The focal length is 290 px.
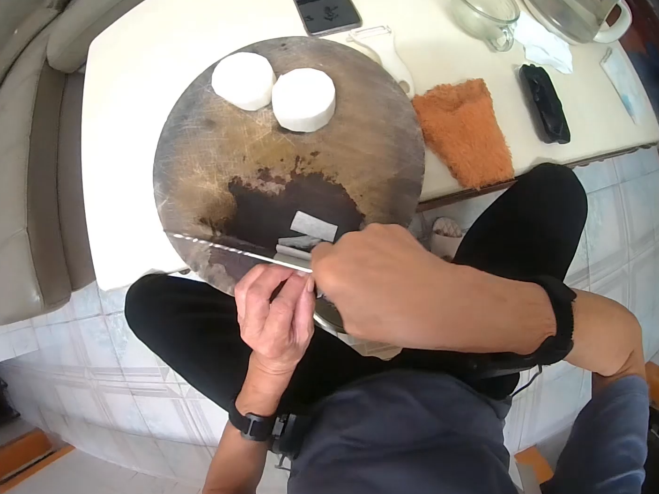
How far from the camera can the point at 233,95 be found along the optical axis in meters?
0.256

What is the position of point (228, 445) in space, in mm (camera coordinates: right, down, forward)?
(-112, 239, 270)

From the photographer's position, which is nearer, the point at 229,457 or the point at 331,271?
the point at 331,271

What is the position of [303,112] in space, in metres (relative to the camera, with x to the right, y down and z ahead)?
(-0.022, -0.126, 0.249)

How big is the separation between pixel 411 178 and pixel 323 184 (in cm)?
8.8

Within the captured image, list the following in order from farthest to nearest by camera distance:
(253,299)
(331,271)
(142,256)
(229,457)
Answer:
(142,256) → (229,457) → (253,299) → (331,271)

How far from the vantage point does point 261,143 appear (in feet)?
0.939

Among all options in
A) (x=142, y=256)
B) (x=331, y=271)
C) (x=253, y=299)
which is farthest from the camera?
(x=142, y=256)

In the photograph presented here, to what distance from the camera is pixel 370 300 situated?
6.60 inches

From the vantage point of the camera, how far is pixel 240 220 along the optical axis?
11.41 inches

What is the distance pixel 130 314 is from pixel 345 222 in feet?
0.980

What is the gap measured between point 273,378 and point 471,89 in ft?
1.313

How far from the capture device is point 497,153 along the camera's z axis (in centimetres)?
28.0

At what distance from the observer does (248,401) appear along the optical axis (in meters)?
0.289

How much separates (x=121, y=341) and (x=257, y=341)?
104.2 centimetres

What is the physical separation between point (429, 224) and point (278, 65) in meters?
0.607

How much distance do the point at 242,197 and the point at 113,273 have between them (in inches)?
10.87

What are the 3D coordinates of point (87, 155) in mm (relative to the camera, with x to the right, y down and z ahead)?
(-433, -173, 366)

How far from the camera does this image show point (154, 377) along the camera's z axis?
0.891m

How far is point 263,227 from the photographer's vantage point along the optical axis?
287 mm

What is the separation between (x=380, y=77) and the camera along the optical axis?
0.879 ft

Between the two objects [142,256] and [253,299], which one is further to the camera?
[142,256]
